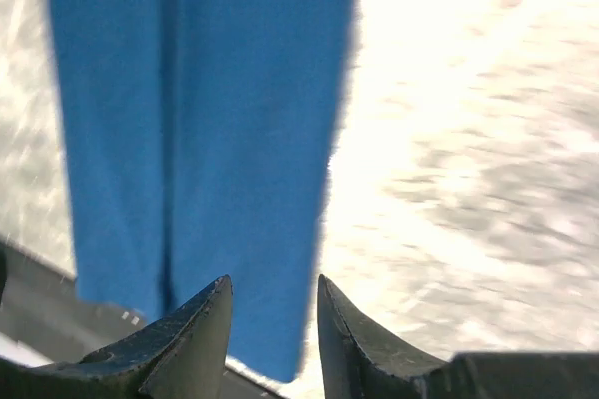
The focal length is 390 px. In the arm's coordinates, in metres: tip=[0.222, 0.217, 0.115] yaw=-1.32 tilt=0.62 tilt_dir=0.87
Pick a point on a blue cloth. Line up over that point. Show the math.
Blue cloth: pixel (200, 102)
Going straight down, the gripper lands at: (346, 208)
Gap right in the image ≈ -0.093 m
Gap up in the image ≈ 0.060 m
Image right, in the arm's axes = (cos(yaw), sin(yaw)) = (cos(-1.32), sin(-1.32)) = (0.248, -0.969)
Image up, in the arm's axes = (-sin(yaw), cos(yaw)) = (0.969, 0.248)
Move = gap right * image right + gap up * image up = -0.093 * (0.248, -0.969) + 0.060 * (0.969, 0.248) = (0.035, 0.105) m
Target = tip + move = (0.222, 0.217) + (0.035, 0.105) = (0.257, 0.322) m
Distance to move = sqrt(0.035^2 + 0.105^2) = 0.111 m
Lined up before the move (within 0.02 m)? 0.111 >= 0.02, so no
